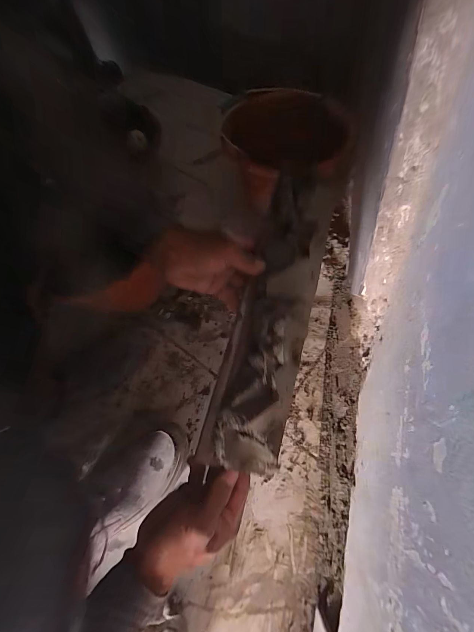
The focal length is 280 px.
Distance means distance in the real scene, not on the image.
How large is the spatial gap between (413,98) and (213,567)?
0.667 metres

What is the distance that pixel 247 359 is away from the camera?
0.308 metres

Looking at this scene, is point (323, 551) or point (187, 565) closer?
point (187, 565)

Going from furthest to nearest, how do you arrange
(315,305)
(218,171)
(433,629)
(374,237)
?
(218,171), (315,305), (374,237), (433,629)

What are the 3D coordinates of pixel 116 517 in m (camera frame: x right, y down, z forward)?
(-0.177, 0.301, 0.433)

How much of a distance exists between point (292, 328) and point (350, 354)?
0.221 m

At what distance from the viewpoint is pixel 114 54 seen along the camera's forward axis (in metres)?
1.126

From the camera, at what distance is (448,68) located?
0.259 m

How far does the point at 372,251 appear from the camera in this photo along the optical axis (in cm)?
34.2

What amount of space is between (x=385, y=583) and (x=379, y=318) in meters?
0.278

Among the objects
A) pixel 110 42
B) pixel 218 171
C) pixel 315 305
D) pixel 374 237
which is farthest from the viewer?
pixel 110 42

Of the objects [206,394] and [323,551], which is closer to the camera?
[323,551]

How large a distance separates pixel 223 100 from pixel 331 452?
2.985 feet

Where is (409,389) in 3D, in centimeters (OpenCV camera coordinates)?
(15.9, 6.7, 24.6)

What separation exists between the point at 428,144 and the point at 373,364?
0.874 ft

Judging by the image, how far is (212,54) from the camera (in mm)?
863

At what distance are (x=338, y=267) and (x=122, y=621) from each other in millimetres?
611

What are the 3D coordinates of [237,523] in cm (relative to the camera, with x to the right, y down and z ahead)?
(0.2, 21.4, 29.2)

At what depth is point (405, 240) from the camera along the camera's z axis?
32.1 cm

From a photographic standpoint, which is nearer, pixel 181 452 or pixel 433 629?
pixel 433 629

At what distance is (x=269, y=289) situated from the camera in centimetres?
32.4

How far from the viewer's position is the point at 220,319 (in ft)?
1.983

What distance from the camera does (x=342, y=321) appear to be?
0.546 metres
